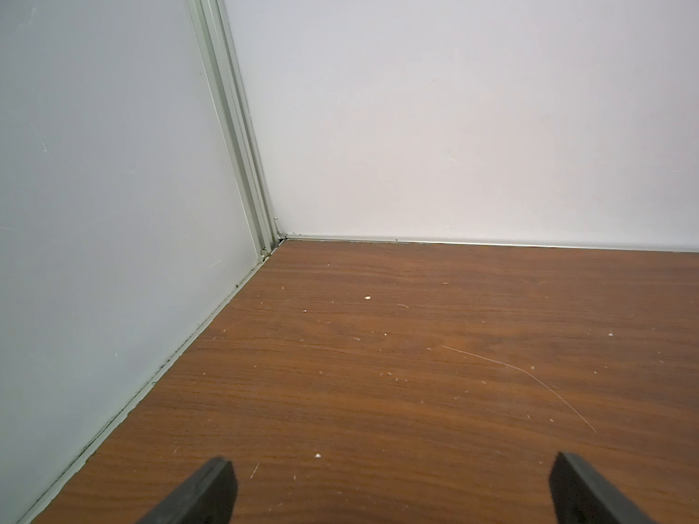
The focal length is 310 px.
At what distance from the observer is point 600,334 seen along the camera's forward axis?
10.44 inches

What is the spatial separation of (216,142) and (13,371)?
0.949ft

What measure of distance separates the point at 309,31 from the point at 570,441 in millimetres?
475

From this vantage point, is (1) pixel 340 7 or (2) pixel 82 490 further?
(1) pixel 340 7

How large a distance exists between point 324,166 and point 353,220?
0.086 m

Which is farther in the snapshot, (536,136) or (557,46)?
(536,136)

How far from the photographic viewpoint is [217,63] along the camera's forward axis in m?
0.420

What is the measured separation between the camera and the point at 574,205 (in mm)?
403

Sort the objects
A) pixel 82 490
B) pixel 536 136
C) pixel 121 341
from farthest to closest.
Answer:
pixel 536 136 → pixel 121 341 → pixel 82 490

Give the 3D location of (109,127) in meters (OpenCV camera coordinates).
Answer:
(-0.204, -0.106, 0.298)

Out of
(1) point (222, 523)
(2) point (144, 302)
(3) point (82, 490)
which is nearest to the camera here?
(1) point (222, 523)

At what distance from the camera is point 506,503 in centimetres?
16.4

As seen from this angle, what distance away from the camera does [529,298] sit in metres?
0.320

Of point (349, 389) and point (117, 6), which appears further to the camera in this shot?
point (117, 6)

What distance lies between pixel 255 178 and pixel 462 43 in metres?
0.320

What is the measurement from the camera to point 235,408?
24.8cm

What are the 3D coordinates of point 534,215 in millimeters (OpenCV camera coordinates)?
(265, -60, 424)

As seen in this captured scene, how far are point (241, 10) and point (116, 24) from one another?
16.1 cm

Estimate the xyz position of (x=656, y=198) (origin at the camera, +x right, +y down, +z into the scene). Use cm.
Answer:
(39.7, -7.7, 37.1)

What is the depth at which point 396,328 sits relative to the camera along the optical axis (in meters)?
0.304

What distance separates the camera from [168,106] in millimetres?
358

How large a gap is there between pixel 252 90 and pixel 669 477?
0.556 metres

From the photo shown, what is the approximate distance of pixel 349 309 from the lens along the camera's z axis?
0.339 metres
